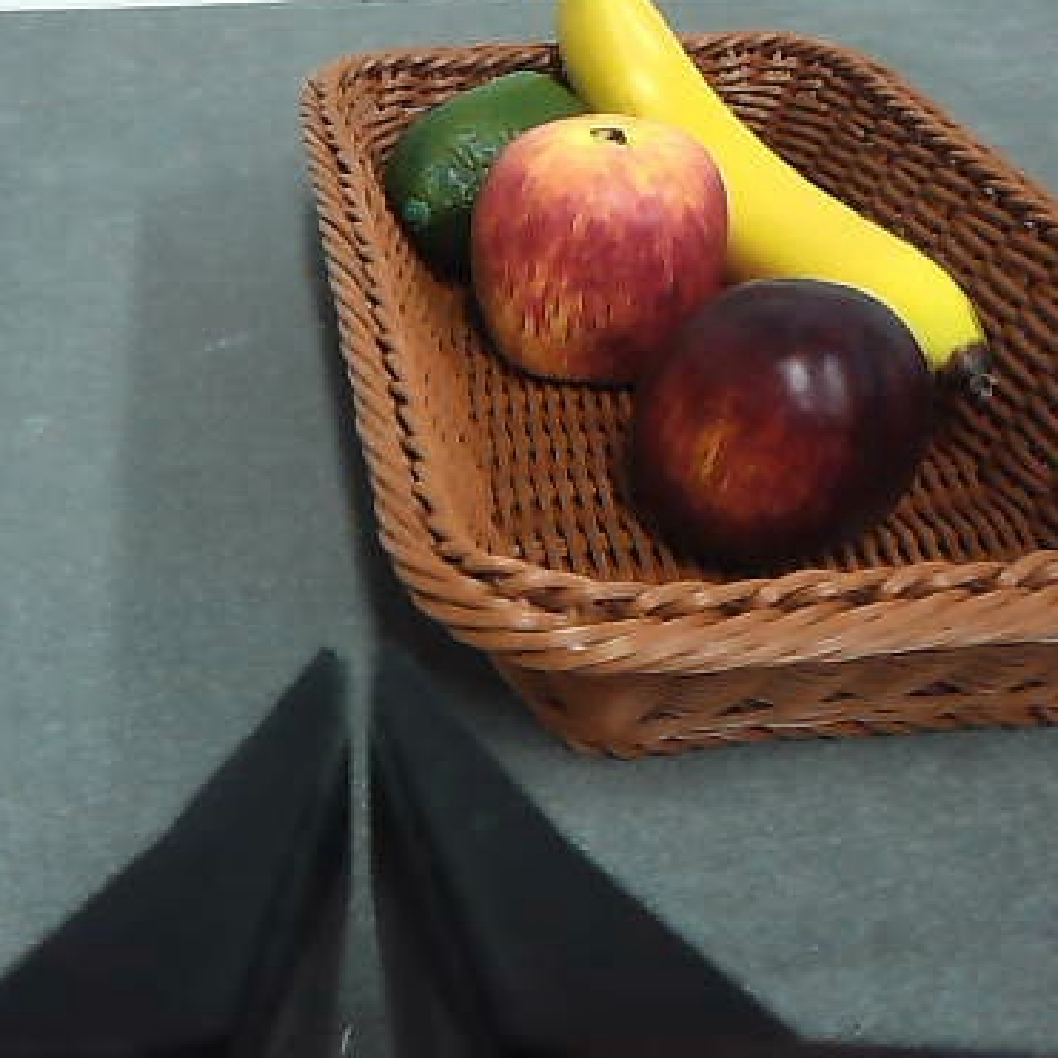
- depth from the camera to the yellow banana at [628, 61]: 16.2 inches
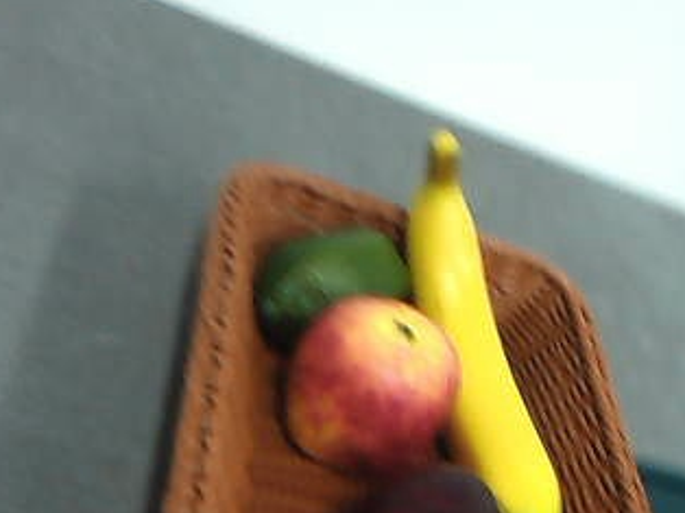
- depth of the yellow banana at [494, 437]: 16.7 inches
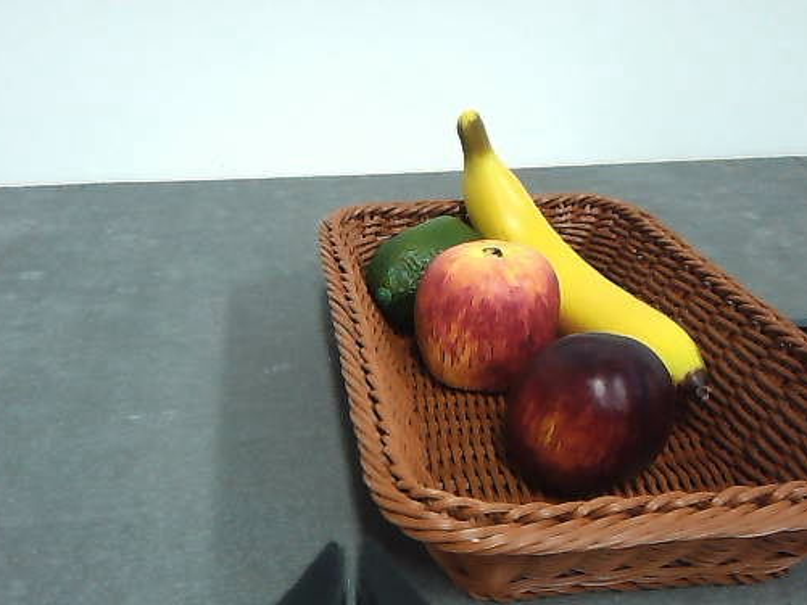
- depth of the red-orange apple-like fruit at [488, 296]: 12.9 inches
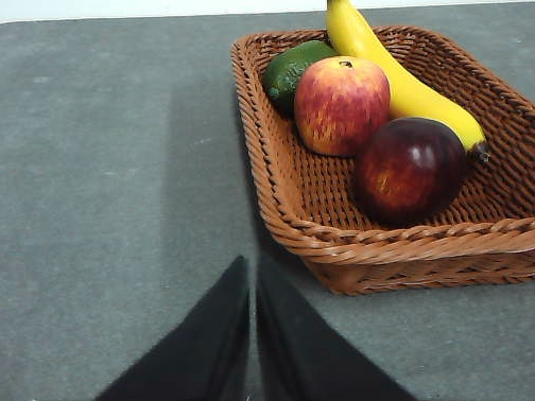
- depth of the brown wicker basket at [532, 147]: 12.1 inches
